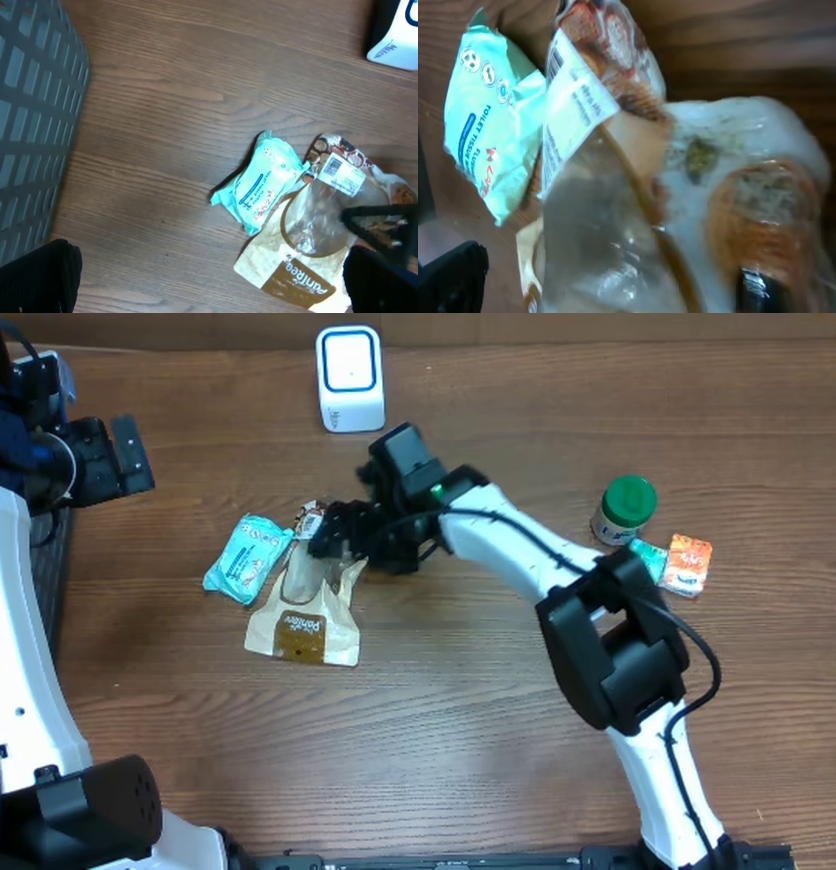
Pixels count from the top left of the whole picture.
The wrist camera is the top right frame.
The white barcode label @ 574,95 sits 6 cm from the gripper's fingertips.
